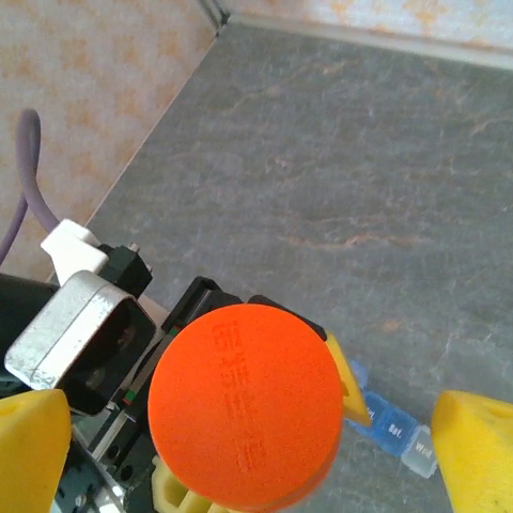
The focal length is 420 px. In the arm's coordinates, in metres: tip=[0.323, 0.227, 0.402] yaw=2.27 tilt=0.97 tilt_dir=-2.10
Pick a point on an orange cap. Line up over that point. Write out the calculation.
Orange cap: at (247, 395)
Where the gripper would land: (260, 411)
Gap right in the picture ≈ -0.004 m
Gap up in the picture ≈ 0.003 m
Picture right, in the arm's axes = (cos(yaw), sin(yaw)) = (cos(2.27), sin(2.27)) = (-0.644, 0.765)
Picture up, in the arm's axes = (-sin(yaw), cos(yaw)) = (-0.765, -0.644)
Move = gap right × picture right + gap up × picture up = -0.004 × (-0.644, 0.765) + 0.003 × (-0.765, -0.644) = (0.000, -0.005) m
Goal = tip + move = (0.323, 0.227) + (0.000, -0.005) = (0.323, 0.222) m
Length of the move = √(0.000² + (-0.005)²) = 0.005 m
Lined up already (within 0.02 m)? 0.005 < 0.02, so yes
